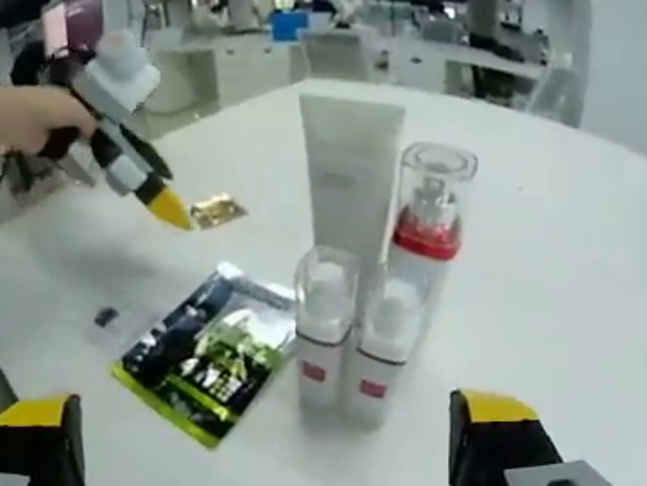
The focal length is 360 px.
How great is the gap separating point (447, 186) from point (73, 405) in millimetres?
182

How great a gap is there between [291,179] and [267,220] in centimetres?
11.4

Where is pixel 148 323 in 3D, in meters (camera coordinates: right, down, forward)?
(-0.157, 0.075, 0.294)

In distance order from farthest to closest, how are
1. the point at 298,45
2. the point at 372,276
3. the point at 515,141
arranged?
the point at 298,45, the point at 515,141, the point at 372,276

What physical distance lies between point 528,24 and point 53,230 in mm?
5534

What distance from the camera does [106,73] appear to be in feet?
0.818

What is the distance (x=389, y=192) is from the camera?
0.199 m

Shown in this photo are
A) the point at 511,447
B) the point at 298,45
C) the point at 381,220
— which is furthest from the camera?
the point at 298,45

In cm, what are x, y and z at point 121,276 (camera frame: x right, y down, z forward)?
(-21.8, 3.7, 34.6)

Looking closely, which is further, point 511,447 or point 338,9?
point 338,9

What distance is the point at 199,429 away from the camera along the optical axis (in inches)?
8.48

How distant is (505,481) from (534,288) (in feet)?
1.080

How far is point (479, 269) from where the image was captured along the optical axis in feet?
1.181

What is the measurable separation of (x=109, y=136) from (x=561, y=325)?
46.1cm

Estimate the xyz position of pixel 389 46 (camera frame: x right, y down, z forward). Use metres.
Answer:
(0.508, -1.355, 2.228)

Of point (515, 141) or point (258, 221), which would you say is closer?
point (258, 221)

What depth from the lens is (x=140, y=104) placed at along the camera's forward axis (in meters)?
0.289

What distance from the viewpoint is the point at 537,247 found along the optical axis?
391 millimetres

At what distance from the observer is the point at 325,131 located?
193 mm

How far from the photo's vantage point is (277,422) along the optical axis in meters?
0.226

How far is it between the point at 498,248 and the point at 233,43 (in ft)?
9.759

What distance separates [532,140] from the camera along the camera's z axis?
0.716 meters
